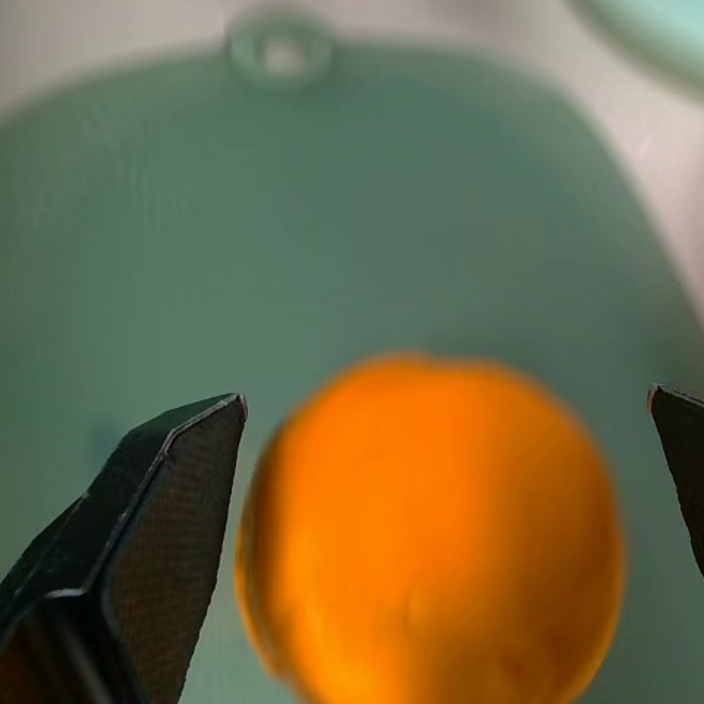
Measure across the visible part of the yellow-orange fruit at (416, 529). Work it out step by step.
True span ~ 5.9 cm
Edge pixels: (241, 529), (621, 529)
Apparent span = 621 - 241 = 380 px
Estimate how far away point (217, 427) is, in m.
0.08
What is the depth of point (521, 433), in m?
0.09
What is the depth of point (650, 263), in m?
0.19
